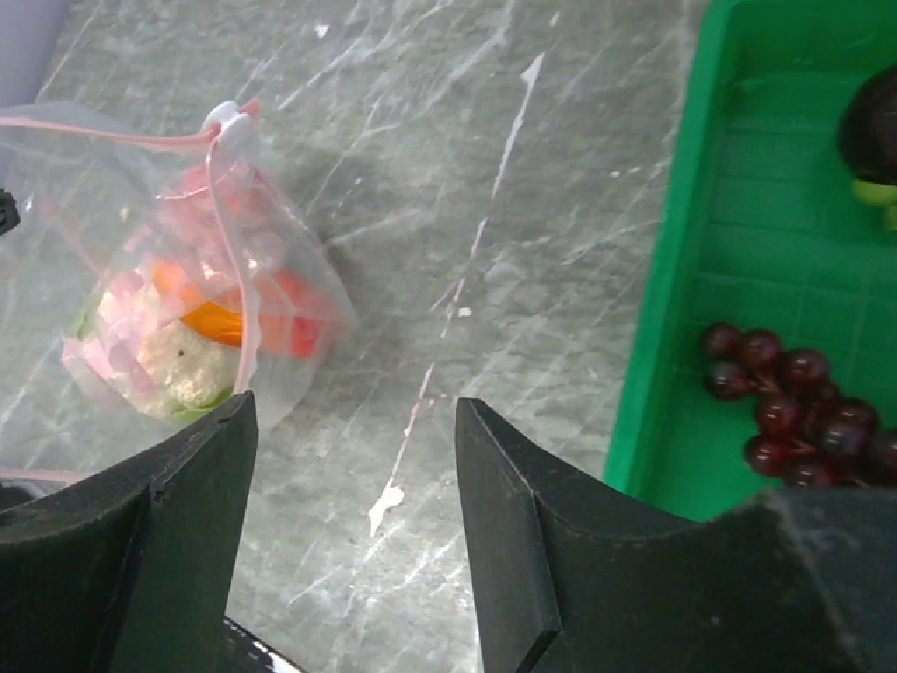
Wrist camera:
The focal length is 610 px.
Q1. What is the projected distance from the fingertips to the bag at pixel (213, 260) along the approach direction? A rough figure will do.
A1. Something like 16 centimetres.

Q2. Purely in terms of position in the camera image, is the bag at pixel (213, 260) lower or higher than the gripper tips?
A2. In the camera image, the bag at pixel (213, 260) appears higher than the gripper tips.

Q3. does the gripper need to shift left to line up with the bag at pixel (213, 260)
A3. yes

